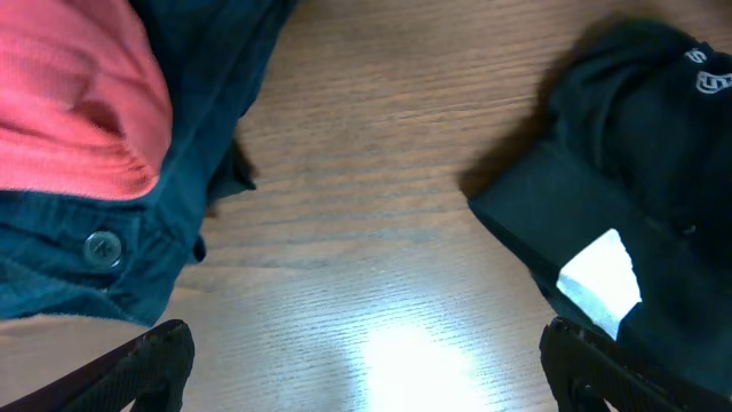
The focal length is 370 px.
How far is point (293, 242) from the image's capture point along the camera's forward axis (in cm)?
27.5

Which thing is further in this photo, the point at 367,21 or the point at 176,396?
the point at 367,21

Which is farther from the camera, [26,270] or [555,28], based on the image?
[555,28]

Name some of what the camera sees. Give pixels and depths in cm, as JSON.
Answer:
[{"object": "red shirt", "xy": [69, 103], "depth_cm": 12.5}, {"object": "button", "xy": [103, 246], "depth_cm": 17.0}, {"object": "navy garment", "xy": [172, 229], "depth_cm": 18.2}, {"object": "small white logo", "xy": [708, 78], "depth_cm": 23.1}]

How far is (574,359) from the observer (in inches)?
3.20

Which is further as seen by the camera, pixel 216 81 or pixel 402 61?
pixel 402 61

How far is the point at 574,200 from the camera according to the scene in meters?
0.249

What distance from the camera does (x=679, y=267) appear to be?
0.736 feet

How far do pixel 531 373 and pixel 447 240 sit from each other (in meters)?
0.133

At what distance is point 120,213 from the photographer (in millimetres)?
173

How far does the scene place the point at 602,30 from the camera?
0.921 ft

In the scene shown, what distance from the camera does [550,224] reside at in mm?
251

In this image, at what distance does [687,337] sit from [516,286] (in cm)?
10.5

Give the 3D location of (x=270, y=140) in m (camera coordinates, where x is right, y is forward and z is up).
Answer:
(-0.071, 0.267, 0.048)

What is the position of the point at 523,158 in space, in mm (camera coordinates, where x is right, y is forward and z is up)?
(109, 261, 34)

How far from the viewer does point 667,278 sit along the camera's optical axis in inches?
8.94

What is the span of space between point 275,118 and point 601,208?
0.757ft

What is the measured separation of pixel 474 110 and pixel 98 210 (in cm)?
24.2
